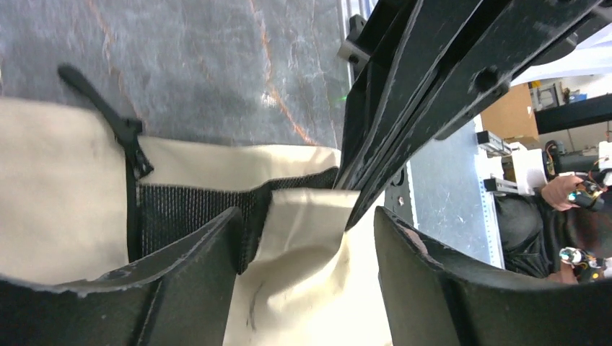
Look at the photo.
What depth would a depth sensor at the camera report for pixel (426, 262), in millimetres? Answer in JSON. -> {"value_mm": 81}
Quick one: pixel (514, 63) or pixel (481, 275), which is farther out from the camera? Answer in JSON. -> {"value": "pixel (514, 63)"}
Give me the depth of pixel (300, 21). Report lengths in millimetres. Answer in JSON. -> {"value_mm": 311}
I want the depth gap: how far behind pixel (283, 227) is pixel (535, 200), in millimetres? Answer in JSON. -> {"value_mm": 780}
What's the distance between pixel (481, 275) and pixel (514, 63), in millimetres? Answer in JSON. -> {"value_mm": 81}
What's the depth to pixel (519, 99), in millimetres? Answer in JSON. -> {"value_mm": 2579}
